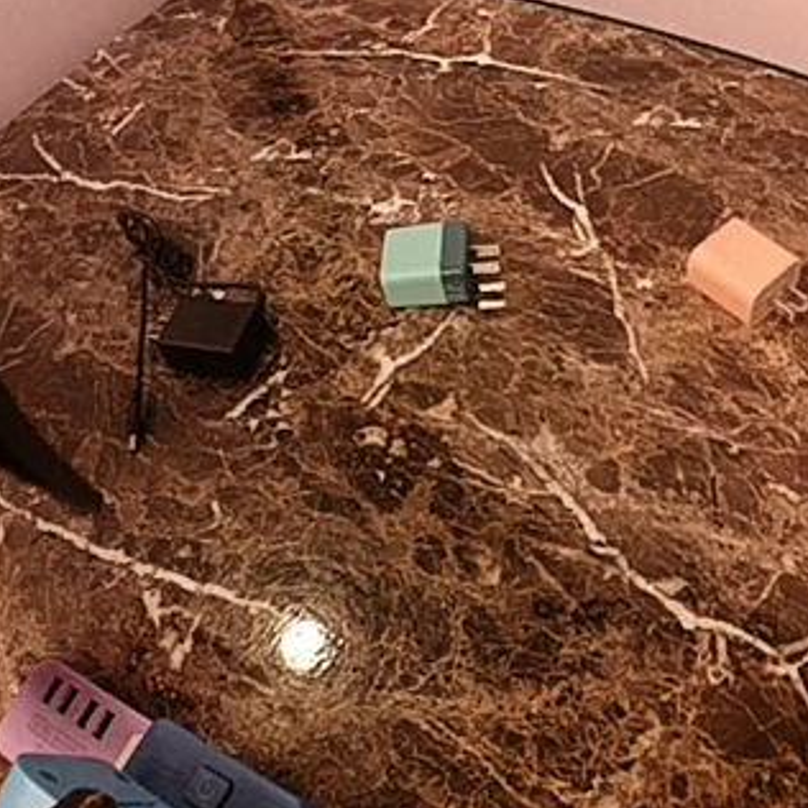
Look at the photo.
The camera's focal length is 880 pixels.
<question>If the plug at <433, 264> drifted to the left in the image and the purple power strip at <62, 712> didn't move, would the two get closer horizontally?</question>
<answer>Yes</answer>
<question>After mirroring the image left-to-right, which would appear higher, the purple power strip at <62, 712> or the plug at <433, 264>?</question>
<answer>The plug</answer>
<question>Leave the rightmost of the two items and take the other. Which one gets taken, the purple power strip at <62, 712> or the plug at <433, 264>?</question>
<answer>The purple power strip</answer>
